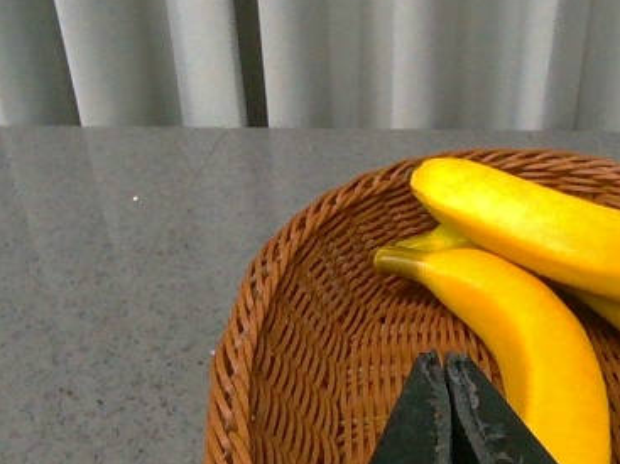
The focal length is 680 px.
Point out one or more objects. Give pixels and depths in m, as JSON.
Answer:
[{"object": "banana", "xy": [541, 345], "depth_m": 0.273}]

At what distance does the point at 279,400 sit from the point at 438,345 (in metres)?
0.102

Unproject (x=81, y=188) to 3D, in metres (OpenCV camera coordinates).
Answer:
(-0.172, -0.034, 0.524)

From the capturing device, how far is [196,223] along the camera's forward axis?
46.6cm

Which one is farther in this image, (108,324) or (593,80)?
(593,80)

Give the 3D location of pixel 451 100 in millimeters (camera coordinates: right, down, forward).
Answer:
(133, -123, 617)

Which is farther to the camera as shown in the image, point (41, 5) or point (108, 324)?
point (41, 5)

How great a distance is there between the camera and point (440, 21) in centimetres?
57.1

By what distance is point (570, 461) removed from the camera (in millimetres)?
217

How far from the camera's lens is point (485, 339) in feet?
1.031

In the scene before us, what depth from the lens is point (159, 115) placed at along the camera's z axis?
2.165 ft

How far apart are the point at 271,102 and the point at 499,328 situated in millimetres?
373

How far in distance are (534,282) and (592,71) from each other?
1.204 feet

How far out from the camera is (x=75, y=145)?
596 mm

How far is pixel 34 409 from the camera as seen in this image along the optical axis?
12.70 inches

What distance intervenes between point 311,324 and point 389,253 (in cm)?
5.8

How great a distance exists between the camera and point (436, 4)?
0.562 meters

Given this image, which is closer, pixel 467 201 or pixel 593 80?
pixel 467 201
